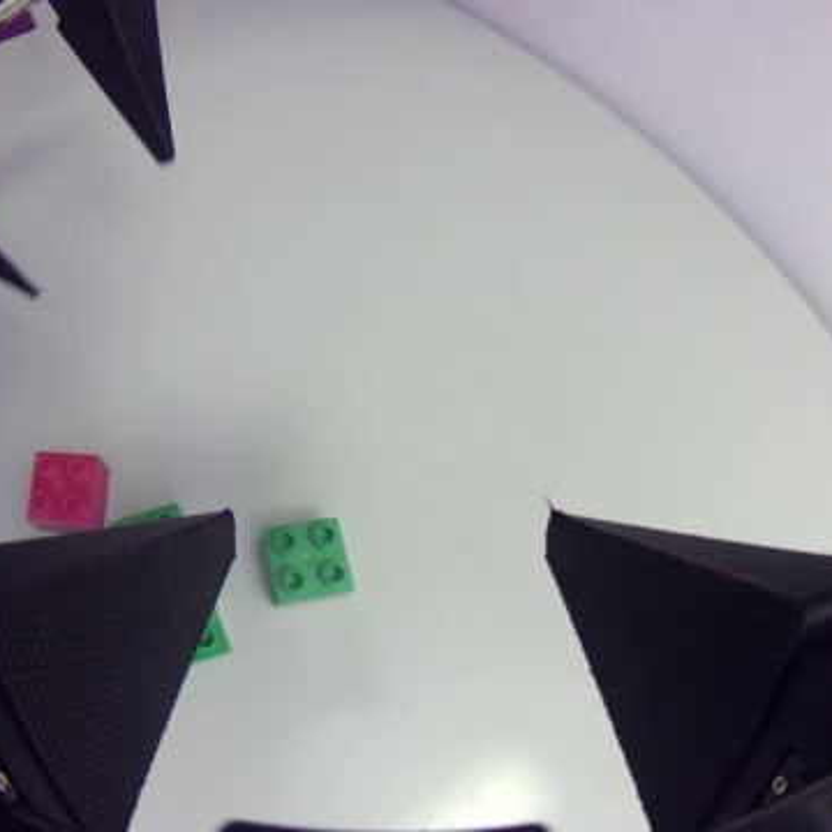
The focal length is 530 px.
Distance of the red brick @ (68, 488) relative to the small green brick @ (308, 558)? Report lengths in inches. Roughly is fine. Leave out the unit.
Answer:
4
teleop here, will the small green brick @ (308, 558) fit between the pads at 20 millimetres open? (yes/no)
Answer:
No.
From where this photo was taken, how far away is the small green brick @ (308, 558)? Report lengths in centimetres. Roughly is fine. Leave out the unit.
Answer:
20
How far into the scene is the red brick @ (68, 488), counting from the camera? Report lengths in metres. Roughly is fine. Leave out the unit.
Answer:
0.18
